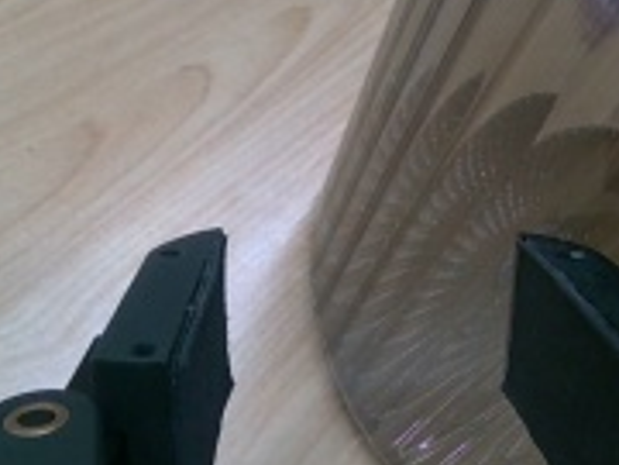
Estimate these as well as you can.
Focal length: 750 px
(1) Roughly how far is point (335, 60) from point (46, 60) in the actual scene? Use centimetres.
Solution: 9.3 centimetres
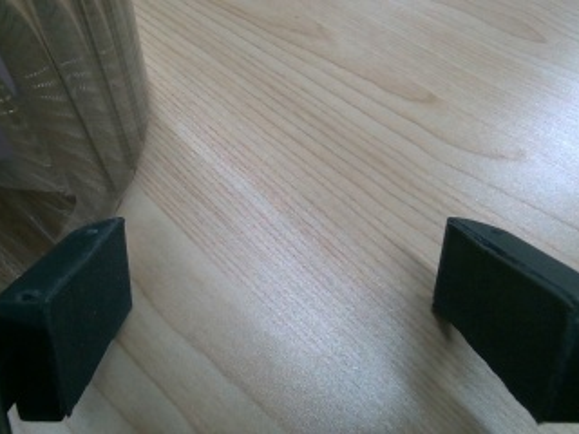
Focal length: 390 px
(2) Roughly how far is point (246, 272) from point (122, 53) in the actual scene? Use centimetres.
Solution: 6.4 centimetres
